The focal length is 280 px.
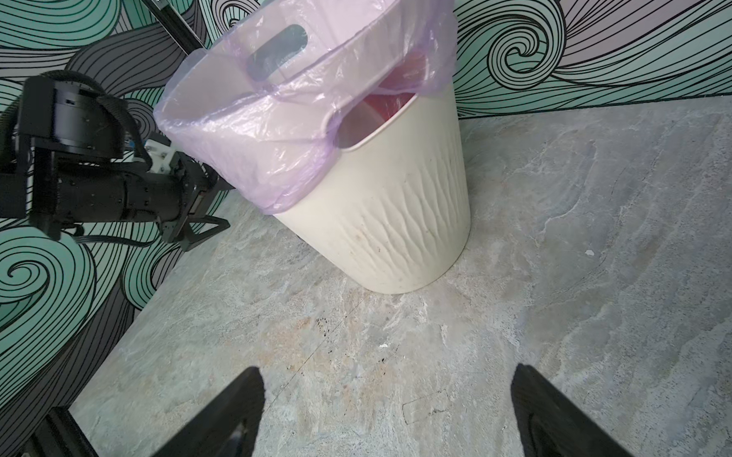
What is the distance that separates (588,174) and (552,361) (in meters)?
0.25

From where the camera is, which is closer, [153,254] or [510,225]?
[510,225]

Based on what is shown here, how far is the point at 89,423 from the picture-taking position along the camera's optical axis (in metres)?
0.54

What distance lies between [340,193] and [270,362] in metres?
0.32

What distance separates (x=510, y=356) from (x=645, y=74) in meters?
0.44

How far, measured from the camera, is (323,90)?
16.1 centimetres

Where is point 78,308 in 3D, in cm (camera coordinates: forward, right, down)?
(61.8, -58.0, 15.0)

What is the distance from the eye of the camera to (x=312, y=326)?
434 mm

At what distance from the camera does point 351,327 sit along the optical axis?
403 mm

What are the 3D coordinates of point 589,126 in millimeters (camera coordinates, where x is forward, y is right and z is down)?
(402, 344, -147)

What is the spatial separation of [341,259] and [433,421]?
18.9 centimetres

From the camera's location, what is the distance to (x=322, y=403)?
1.197 feet

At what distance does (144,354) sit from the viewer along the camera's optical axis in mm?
571

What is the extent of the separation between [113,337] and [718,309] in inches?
39.14

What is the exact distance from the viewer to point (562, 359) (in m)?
0.28

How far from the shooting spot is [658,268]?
0.907 ft

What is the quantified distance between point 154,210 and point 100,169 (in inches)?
2.31

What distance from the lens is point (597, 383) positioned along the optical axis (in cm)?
25.5

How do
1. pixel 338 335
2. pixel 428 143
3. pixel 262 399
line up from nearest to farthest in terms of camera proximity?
pixel 262 399 → pixel 428 143 → pixel 338 335

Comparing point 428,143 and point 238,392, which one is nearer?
point 238,392

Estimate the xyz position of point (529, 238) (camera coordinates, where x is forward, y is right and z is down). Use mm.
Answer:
(355, 217, 13)

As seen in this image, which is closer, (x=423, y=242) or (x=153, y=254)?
(x=423, y=242)

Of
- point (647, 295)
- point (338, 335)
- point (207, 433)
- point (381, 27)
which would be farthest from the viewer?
point (338, 335)
